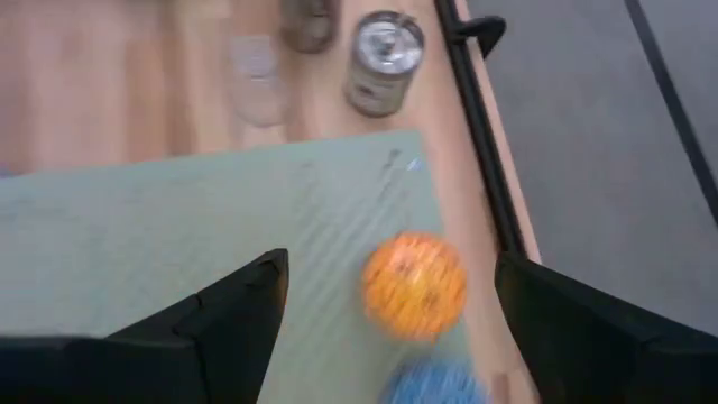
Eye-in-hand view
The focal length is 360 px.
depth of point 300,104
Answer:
I'd estimate 0.438 m.
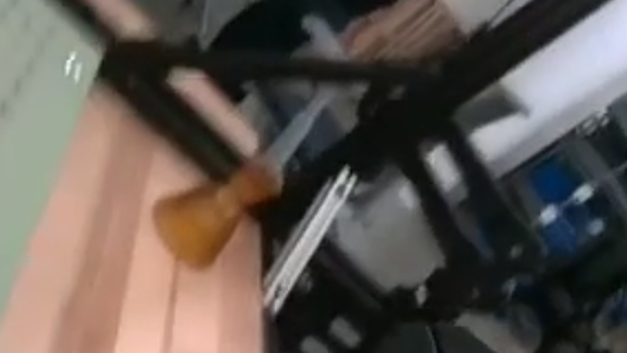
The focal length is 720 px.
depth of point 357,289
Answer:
I'd estimate 0.800 m.
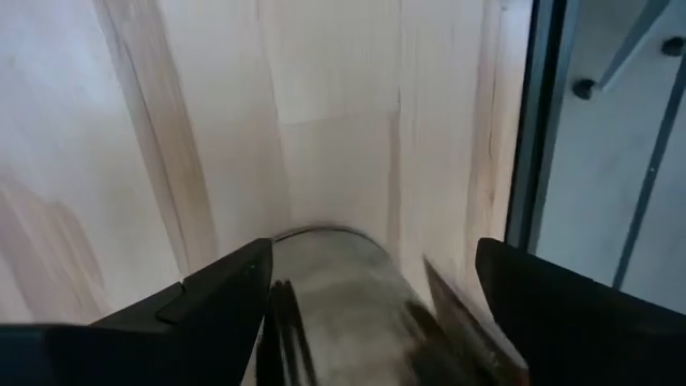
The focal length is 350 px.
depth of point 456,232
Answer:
I'd estimate 0.164 m.
